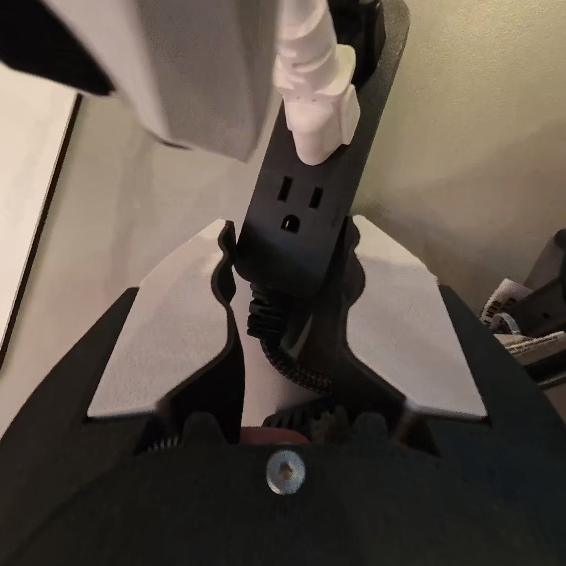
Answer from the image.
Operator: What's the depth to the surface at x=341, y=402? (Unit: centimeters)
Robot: 8.1 cm.
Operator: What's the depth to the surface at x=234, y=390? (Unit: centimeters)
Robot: 8.2 cm.
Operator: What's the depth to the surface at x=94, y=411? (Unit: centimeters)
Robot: 6.4 cm.
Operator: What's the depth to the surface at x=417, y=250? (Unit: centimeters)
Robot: 13.7 cm.
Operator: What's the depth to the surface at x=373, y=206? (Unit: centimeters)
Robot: 13.9 cm.
